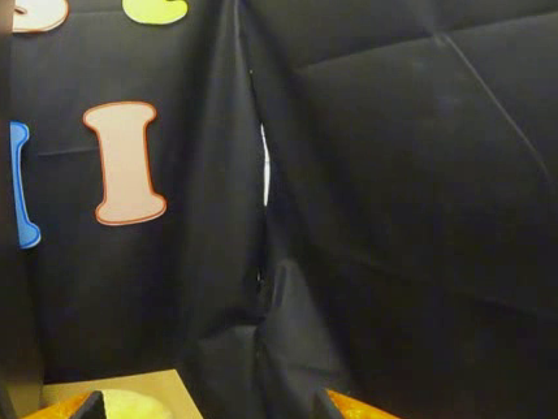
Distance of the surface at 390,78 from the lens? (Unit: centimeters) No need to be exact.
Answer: 59 centimeters
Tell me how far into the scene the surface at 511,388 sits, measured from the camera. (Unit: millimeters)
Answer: 457 millimeters
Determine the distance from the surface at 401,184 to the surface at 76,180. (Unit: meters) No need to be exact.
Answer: 0.70 meters
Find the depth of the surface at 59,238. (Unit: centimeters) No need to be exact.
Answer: 86 centimeters
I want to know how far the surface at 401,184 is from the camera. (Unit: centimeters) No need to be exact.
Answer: 61 centimeters
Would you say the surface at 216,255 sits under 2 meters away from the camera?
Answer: yes
